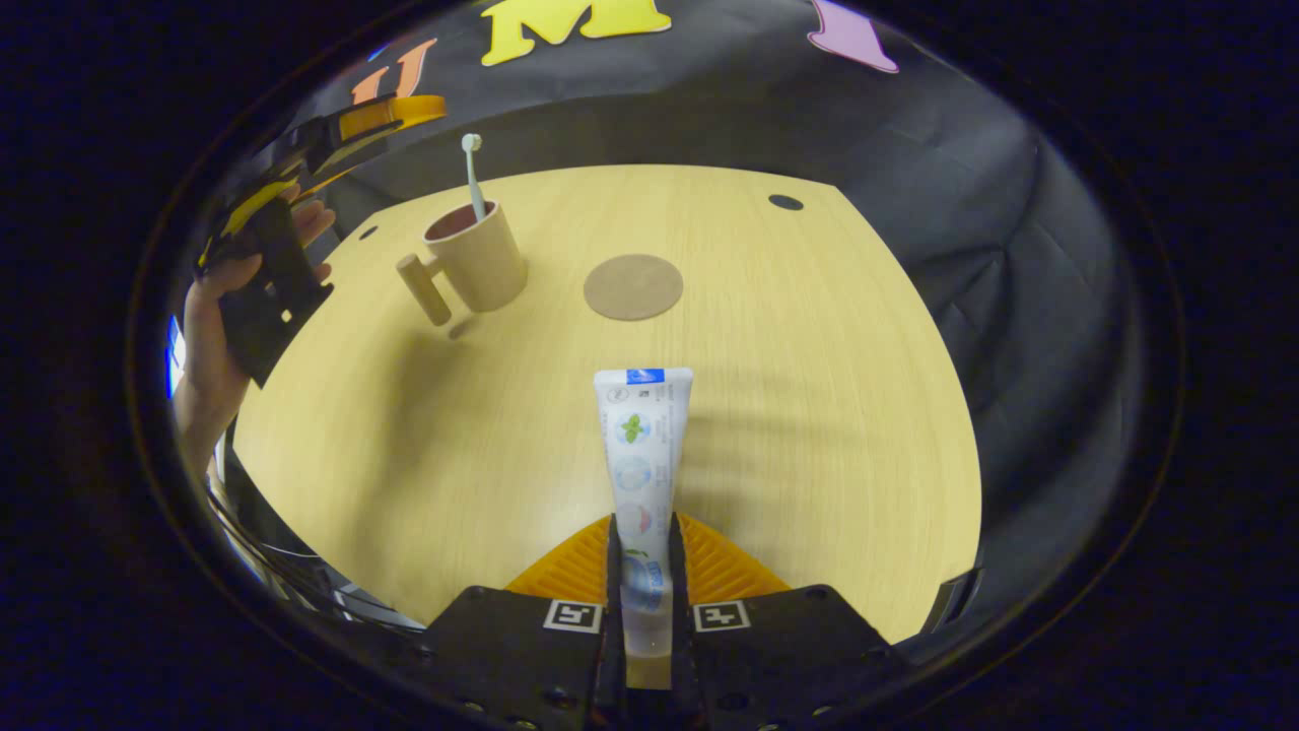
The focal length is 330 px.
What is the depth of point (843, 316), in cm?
27.4
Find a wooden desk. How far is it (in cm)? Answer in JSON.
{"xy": [811, 407], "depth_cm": 22.8}
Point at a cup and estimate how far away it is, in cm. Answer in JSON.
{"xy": [477, 259], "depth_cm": 24.2}
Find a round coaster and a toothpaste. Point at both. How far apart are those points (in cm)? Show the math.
Round coaster: pixel (633, 286), depth ≈ 30.3 cm
Toothpaste: pixel (641, 446), depth ≈ 11.9 cm
Gap across the image ≈ 12.6 cm
Depth gap = 30.3 − 11.9 = 18.4 cm
Distance = √(gap across the image² + depth gap²) = √(12.6² + 18.4²) = 22.3 cm
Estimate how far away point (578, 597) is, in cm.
7.4
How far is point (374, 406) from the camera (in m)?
0.239
